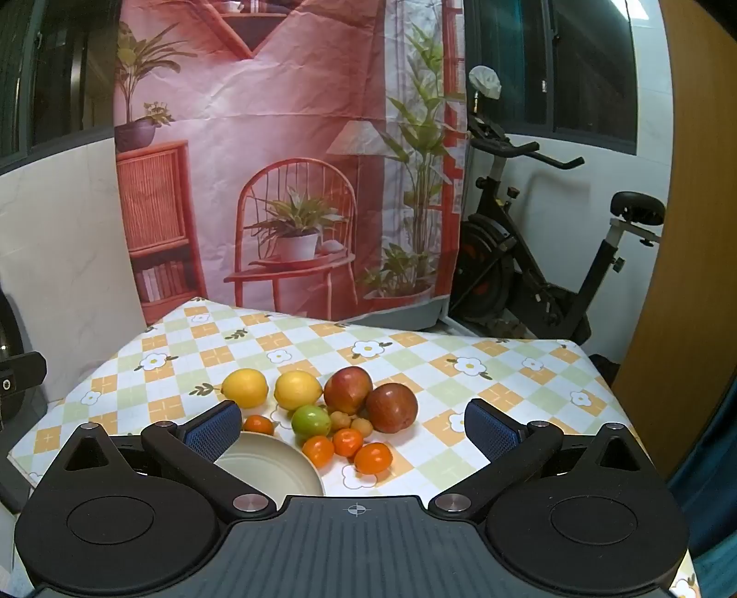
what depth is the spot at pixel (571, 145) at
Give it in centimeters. 110.7 cm.
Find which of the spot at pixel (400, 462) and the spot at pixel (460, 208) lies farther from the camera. The spot at pixel (460, 208).
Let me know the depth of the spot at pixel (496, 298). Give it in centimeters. 139.2 cm.
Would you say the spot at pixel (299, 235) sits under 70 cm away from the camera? Nope.
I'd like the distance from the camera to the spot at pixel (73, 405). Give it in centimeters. 41.7 cm.
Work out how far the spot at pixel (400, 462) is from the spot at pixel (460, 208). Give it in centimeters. 121.0 cm.
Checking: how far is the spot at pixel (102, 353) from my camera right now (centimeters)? 112.5 cm.
